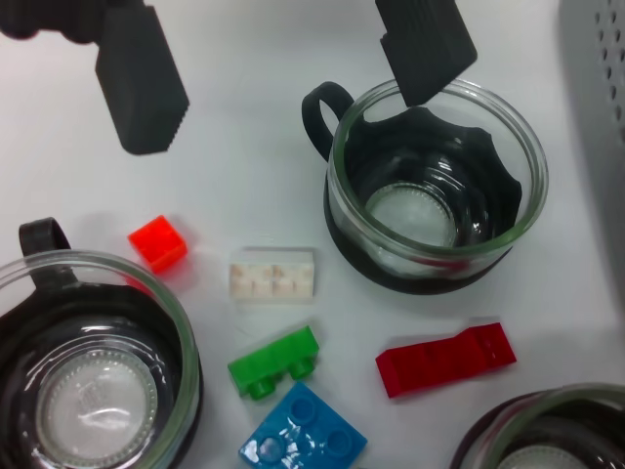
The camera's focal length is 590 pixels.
Any idea how wide the red block at 157,241 is?
A) 1.5cm
B) 3.2cm

A

Depth estimate for the red block at 157,241, please.
A) 14.9cm
B) 6.5cm
C) 22.6cm
D) 9.8cm

C

